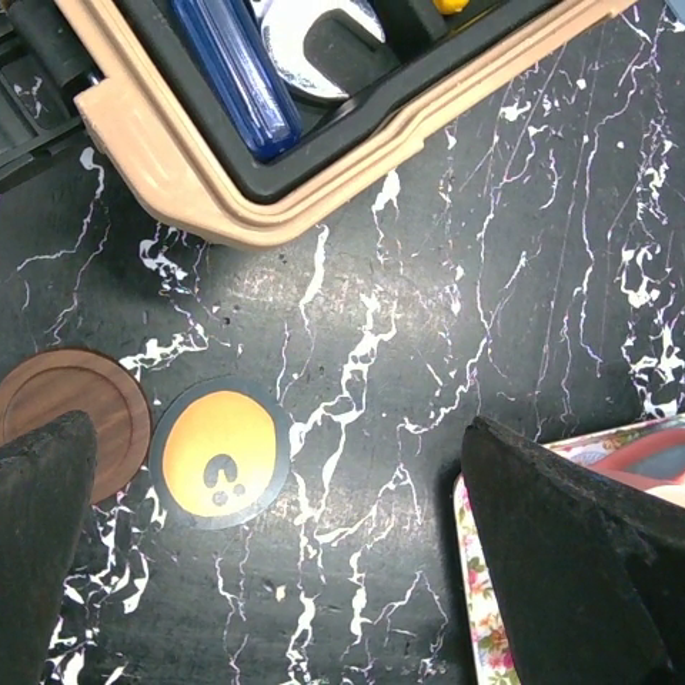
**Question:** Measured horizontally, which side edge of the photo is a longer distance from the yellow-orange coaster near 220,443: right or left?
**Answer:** right

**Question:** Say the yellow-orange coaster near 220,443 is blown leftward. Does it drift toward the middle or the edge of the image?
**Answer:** the edge

